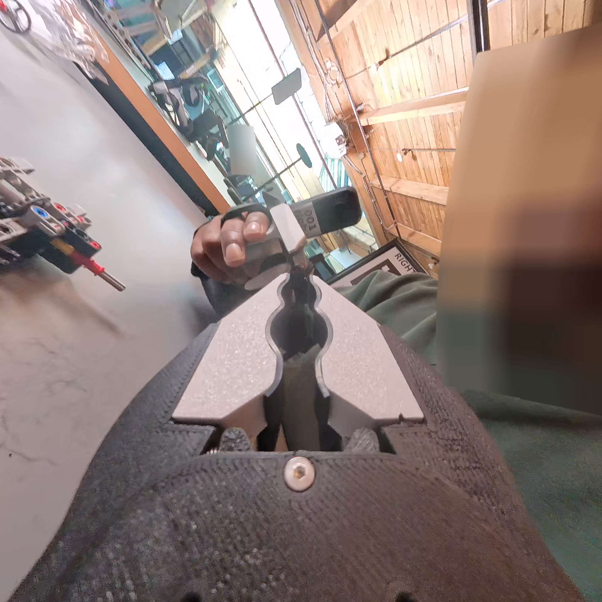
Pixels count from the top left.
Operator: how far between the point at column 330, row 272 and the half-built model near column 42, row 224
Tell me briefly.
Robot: They're about 1214 mm apart.
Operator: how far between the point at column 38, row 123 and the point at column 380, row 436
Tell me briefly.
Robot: They're about 359 mm apart.
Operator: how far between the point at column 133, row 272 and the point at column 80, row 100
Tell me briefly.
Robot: They're about 336 mm apart.
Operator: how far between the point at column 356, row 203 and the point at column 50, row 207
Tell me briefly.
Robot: They're about 252 mm apart.
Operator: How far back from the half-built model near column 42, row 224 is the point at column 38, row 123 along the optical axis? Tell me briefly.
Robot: The gap is 102 mm.
